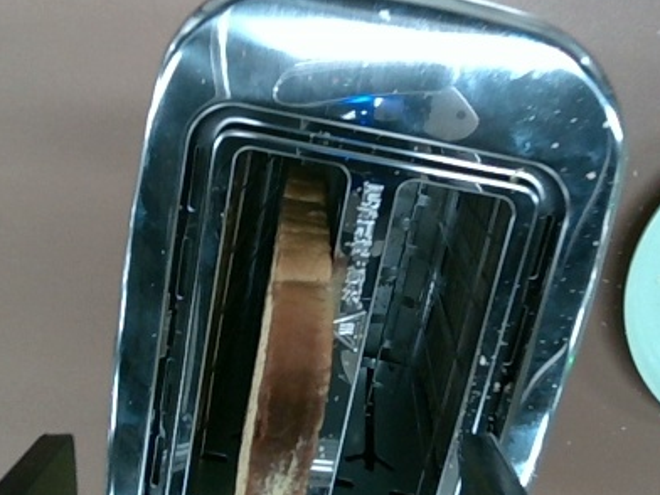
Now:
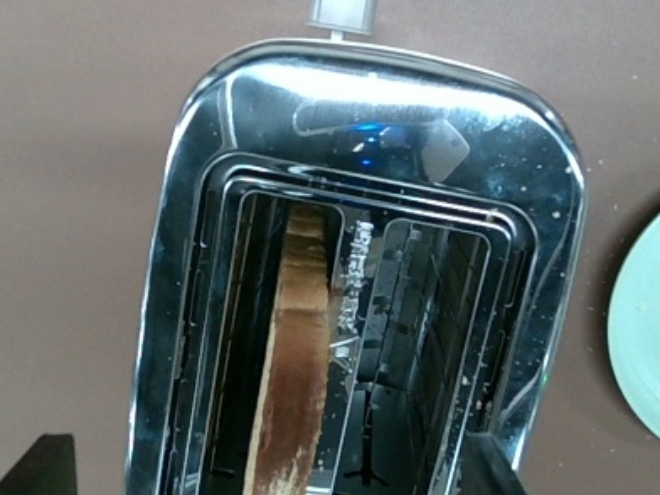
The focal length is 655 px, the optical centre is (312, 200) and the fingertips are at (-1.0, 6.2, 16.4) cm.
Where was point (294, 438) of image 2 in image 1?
[293, 427]
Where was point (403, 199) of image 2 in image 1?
[416, 157]
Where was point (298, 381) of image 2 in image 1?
[298, 363]
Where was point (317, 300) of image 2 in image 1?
[319, 271]
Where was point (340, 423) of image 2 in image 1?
[344, 406]
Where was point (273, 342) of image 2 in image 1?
[270, 318]
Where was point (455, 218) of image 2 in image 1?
[476, 178]
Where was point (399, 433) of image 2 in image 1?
[404, 413]
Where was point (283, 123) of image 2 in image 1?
[281, 70]
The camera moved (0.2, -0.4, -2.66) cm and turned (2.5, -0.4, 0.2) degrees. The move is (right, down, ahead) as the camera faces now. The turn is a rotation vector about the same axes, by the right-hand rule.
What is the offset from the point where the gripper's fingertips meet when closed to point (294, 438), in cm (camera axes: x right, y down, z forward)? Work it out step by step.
In image 1: (293, 427)
Lens distortion: small
With the camera's turn undone = (293, 427) rotated by (-2.5, 0.4, -0.2) degrees = (298, 460)
Shift in y = 460 - 438 = 22 px
Pixels from centre = 460 - 200 = 260 px
Depth = (focal length · move down - pixels from centre · move ahead) / shift = (655 · (-0.4) - 260 · (-2.66)) / 22 = (-262 - (-691.6)) / 22 = 429.6 / 22 = 19.5 cm
Right of the camera = (x - centre x) · depth / focal length = (294 - 312) · 19.5 / 655 = -0.5 cm
Down from the camera = (y - centre y) · depth / focal length = (438 - 200) · 19.5 / 655 = 7.1 cm
From the fingertips = (right, down, depth) - fingertips = (-0.5, 7.1, 19.5) - (-1.0, 6.2, 16.4) = (0.5, 0.9, 3.1) cm
Between the fingers? no
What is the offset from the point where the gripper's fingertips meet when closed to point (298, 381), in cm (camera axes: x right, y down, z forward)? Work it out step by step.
In image 1: (298, 363)
Lens distortion: small
With the camera's turn undone = (298, 363) rotated by (-2.5, 0.4, -0.2) degrees = (303, 394)
Shift in y = 394 - 381 = 13 px
Pixels from centre = 394 - 200 = 194 px
Depth = (focal length · move down - pixels from centre · move ahead) / shift = (655 · (-0.4) - 194 · (-2.66)) / 13 = (-262 - (-516.04)) / 13 = 254.04 / 13 = 19.5 cm
Right of the camera = (x - centre x) · depth / focal length = (298 - 312) · 19.5 / 655 = -0.4 cm
Down from the camera = (y - centre y) · depth / focal length = (381 - 200) · 19.5 / 655 = 5.4 cm
From the fingertips = (right, down, depth) - fingertips = (-0.4, 5.4, 19.5) - (-1.0, 6.2, 16.4) = (0.6, -0.8, 3.1) cm
Between the fingers? no
